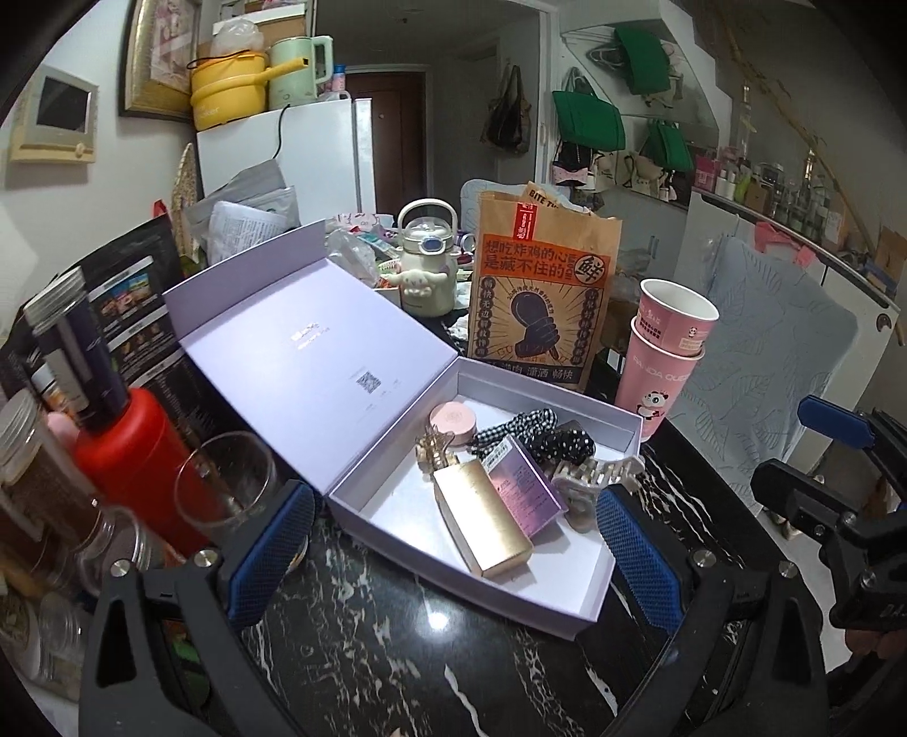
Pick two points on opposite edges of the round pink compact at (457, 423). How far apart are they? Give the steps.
True span: about 5.3 cm
Endpoints: (439, 405), (472, 438)
Span in the image = sqrt((472 - 439)^2 + (438 - 405)^2) = 47 px
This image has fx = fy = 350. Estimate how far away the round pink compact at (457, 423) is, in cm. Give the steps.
Distance = focal length * true span / span in the image = 350 * 5.3 / 47 = 39.5 cm
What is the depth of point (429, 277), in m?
0.520
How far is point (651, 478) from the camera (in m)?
0.334
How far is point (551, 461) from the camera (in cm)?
30.7
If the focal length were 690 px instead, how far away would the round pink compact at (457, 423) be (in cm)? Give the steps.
Distance = focal length * true span / span in the image = 690 * 5.3 / 47 = 77.8 cm
